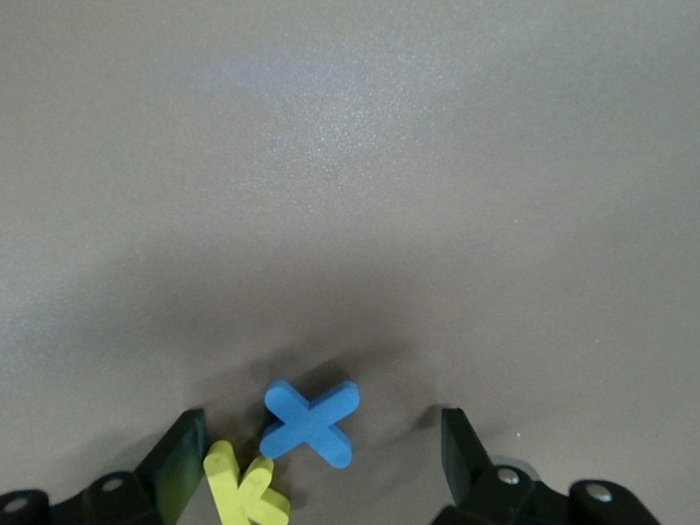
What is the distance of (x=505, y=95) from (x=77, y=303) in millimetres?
156

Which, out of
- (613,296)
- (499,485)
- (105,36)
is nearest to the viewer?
(499,485)

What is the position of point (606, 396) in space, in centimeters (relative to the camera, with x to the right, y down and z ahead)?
(9.4, 4.9, 15.6)

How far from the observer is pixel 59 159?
13.1 cm

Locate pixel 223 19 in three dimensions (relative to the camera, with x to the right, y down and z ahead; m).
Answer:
(-0.040, -0.076, 0.130)

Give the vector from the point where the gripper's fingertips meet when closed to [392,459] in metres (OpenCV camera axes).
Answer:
(0.025, 0.011, -0.012)

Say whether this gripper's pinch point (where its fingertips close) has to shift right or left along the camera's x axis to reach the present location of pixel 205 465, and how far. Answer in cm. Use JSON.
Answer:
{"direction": "left", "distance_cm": 3.8}

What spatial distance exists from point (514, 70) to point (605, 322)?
9.4 cm

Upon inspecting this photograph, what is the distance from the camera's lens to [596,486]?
0.098 metres

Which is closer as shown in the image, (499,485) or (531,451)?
(499,485)

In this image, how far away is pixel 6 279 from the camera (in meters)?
0.133

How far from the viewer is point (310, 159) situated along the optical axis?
137 mm

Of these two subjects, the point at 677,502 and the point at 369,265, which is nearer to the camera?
the point at 369,265

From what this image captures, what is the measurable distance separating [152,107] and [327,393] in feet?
0.356

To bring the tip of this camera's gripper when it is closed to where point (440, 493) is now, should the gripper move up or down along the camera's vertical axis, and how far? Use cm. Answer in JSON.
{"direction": "down", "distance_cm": 2.5}

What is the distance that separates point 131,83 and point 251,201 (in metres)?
0.051

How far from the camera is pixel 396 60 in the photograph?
0.446 ft

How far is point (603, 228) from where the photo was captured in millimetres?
148

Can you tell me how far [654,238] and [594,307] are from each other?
0.033 metres

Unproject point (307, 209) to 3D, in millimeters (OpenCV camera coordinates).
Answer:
(-15, -18, 139)

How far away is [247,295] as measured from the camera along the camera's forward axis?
14.0 cm

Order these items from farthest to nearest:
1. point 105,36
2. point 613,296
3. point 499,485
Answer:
1. point 613,296
2. point 105,36
3. point 499,485

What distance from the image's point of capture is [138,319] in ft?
0.453

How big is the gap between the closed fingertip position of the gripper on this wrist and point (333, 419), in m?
0.024

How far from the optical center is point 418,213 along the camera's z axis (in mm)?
142

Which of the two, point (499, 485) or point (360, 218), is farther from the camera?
point (360, 218)

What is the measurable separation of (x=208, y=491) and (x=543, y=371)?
0.126 meters
